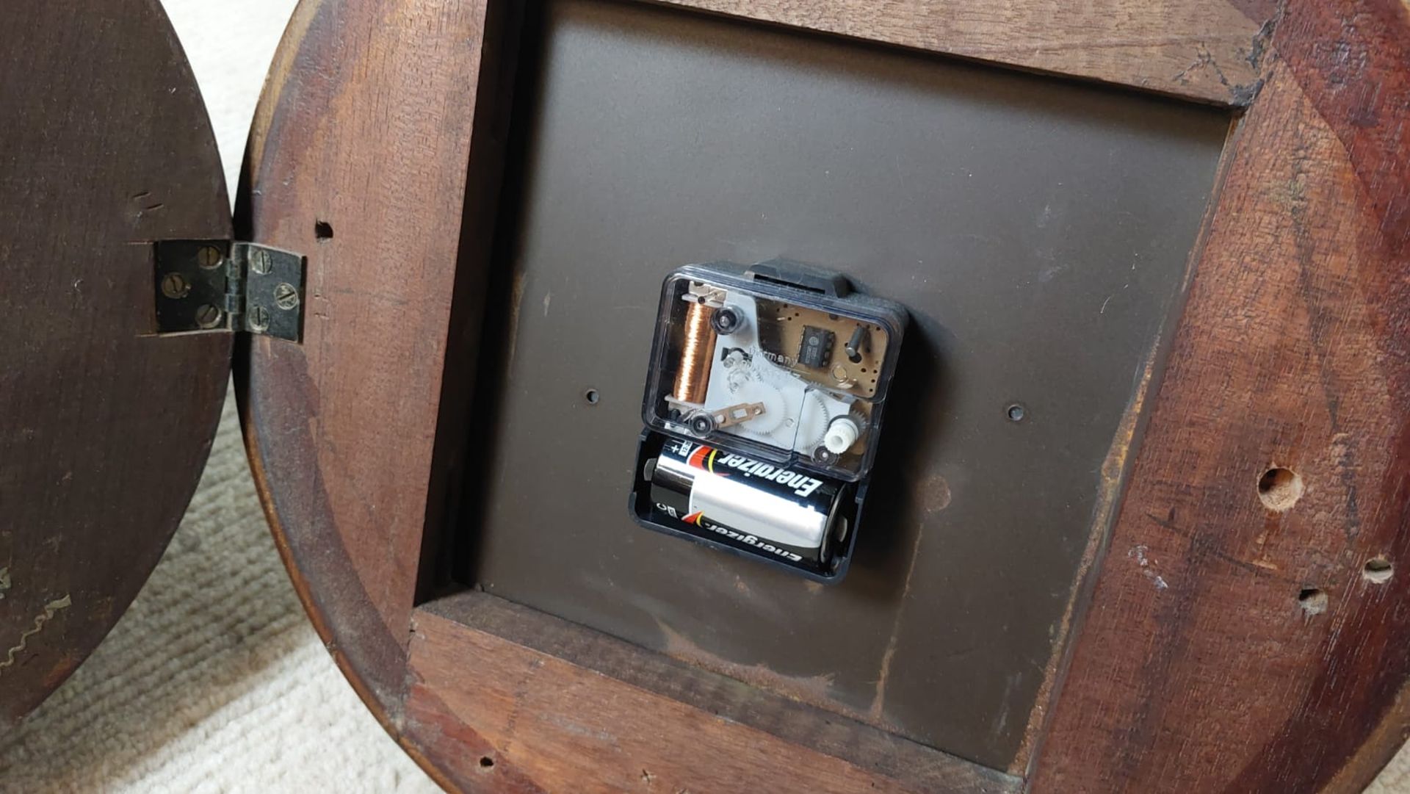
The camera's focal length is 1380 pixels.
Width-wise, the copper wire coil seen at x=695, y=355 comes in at 0.8 cm.
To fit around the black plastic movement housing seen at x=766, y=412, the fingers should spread 5.8 cm.
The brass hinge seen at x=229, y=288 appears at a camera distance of 36.8 cm.
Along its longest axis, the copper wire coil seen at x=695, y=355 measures 2.5 cm.
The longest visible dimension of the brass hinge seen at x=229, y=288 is 4.0 cm.
